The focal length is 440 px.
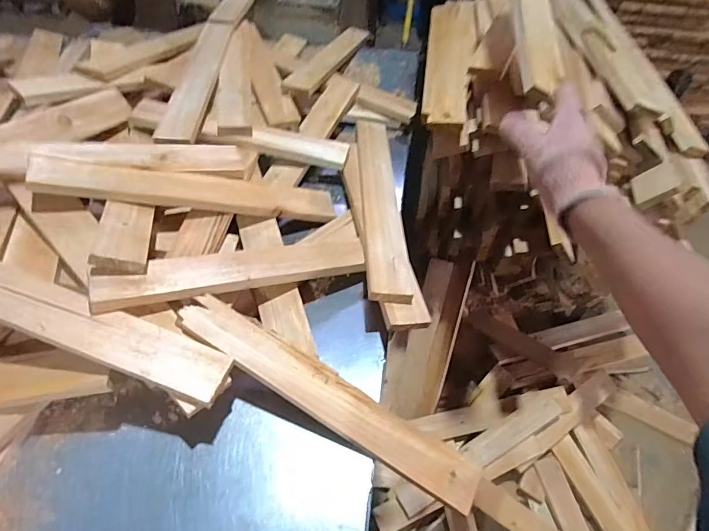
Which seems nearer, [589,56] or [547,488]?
[589,56]

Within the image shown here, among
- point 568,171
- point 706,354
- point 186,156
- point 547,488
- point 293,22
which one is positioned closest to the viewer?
point 706,354

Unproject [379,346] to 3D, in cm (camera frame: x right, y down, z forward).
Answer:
(4.0, 13.2, 71.7)

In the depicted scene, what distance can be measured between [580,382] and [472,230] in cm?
71.9

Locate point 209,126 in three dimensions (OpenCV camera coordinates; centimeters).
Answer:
(-29.4, -28.2, 91.1)

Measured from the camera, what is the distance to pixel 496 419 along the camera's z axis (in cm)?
127.2

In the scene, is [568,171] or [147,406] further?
[147,406]

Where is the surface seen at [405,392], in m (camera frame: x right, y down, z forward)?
(0.156, 0.385, 1.341)

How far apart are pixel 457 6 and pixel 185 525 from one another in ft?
4.118

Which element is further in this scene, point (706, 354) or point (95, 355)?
point (95, 355)

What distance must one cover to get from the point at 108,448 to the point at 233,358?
0.216 m

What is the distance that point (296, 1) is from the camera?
4.382 ft

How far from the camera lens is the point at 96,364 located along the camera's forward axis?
1.873 ft

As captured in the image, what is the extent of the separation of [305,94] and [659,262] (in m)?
0.865

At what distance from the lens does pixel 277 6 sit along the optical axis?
135.8 centimetres

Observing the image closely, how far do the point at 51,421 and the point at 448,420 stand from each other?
0.998 meters

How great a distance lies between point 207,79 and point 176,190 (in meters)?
0.369

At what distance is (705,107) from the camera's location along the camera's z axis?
2.102 metres

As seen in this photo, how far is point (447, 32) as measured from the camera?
3.657 feet

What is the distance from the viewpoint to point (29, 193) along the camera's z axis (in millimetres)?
690

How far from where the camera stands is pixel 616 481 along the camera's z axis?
4.166 ft

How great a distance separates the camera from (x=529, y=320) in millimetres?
1562

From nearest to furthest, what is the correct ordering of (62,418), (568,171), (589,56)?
(568,171), (62,418), (589,56)
